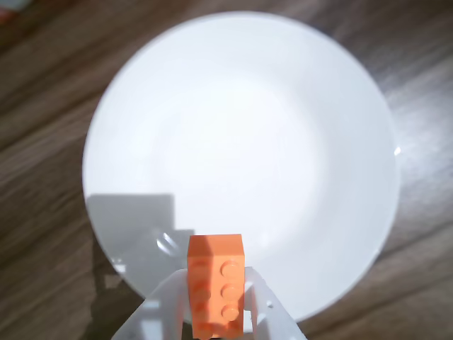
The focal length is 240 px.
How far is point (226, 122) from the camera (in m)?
0.175
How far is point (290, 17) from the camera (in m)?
0.175
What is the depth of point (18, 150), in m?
0.219
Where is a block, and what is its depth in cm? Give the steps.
Position in the image: (216, 260)
Edges: (188, 287), (243, 287)
Size in the image = 243 − 188 = 55 px
Actual size ≈ 2.0 cm
Distance = focal length × actual size ÷ size in the image = 240 × 2.0 ÷ 55 = 8.7 cm
